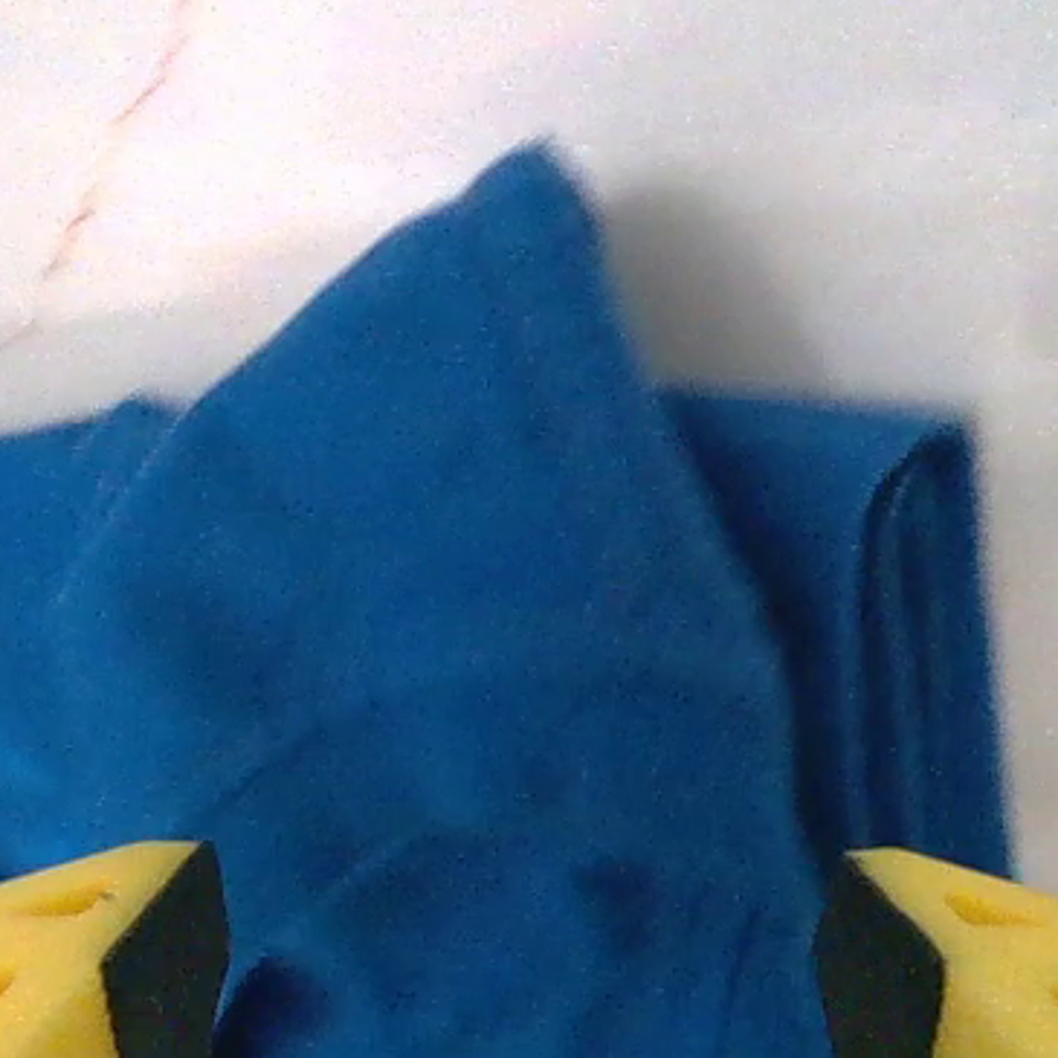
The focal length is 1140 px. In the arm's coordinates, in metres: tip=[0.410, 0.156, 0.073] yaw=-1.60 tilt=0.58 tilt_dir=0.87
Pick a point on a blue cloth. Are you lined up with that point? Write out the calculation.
Blue cloth: at (529, 665)
Going straight down, the gripper lands at: (668, 765)
Error right in the picture ≈ -0.015 m
Error up in the picture ≈ 0.010 m
Picture right, in the arm's axes = (cos(yaw), sin(yaw)) = (cos(-1.60), sin(-1.60)) = (-0.029, -1.000)
Picture up, in the arm's axes = (-sin(yaw), cos(yaw)) = (1.000, -0.029)
Move = error right * picture right + error up * picture up = -0.015 * (-0.029, -1.000) + 0.010 * (1.000, -0.029) = (0.010, 0.015) m
Goal = tip + move = (0.410, 0.156) + (0.010, 0.015) = (0.420, 0.171) m
Length of the move = sqrt(0.010^2 + 0.015^2) = 0.018 m
Lined up (within 0.02 m)? 0.018 < 0.02, so yes
